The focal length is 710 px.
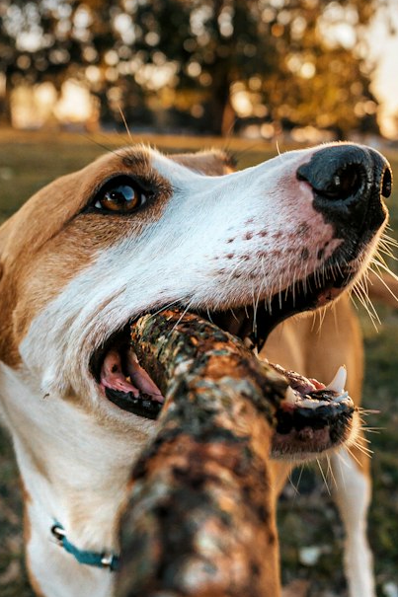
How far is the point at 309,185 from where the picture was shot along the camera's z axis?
156 centimetres

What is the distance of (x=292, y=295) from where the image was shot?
1.61 meters

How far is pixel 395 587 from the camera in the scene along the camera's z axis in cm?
312

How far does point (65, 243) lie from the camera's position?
2106 millimetres

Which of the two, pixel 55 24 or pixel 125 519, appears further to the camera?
pixel 55 24

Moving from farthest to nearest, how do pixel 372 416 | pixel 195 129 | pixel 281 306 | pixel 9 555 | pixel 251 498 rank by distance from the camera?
pixel 195 129
pixel 372 416
pixel 9 555
pixel 281 306
pixel 251 498

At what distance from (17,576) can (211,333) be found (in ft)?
8.38

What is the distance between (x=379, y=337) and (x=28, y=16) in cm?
2694

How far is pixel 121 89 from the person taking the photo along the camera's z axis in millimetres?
28732

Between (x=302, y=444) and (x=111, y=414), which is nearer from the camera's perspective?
(x=302, y=444)

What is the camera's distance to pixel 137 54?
27.7 metres

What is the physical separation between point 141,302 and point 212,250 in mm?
207

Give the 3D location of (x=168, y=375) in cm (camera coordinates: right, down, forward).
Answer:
(-4, 11, 112)

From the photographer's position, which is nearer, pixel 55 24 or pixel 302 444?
pixel 302 444

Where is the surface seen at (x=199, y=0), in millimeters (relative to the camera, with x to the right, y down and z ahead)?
(0, -11652, 26828)

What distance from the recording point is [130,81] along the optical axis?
28.5 meters

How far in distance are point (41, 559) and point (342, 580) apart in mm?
1452

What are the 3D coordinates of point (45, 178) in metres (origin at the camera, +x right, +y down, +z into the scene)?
(-2.23, -1.83, 10.76)

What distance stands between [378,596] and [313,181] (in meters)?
2.24

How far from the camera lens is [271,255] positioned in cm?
151

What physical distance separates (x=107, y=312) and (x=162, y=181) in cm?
59

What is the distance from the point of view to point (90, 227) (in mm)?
2098

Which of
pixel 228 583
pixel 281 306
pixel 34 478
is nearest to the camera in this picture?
pixel 228 583
